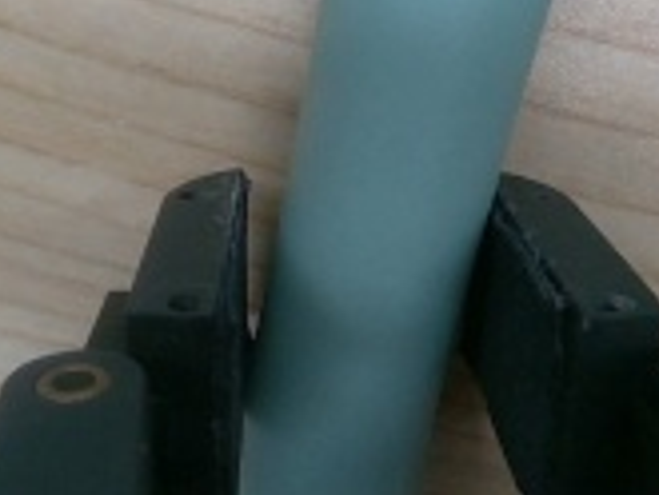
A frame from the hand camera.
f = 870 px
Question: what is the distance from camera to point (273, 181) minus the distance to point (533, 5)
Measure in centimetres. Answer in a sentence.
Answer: The depth of point (273, 181) minus the depth of point (533, 5) comes out to 3.5 cm.

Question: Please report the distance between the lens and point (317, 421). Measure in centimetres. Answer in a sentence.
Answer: Looking through the camera, point (317, 421) is about 8.6 cm away.

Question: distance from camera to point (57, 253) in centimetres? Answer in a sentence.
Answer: The range from the camera to point (57, 253) is 11.4 cm.

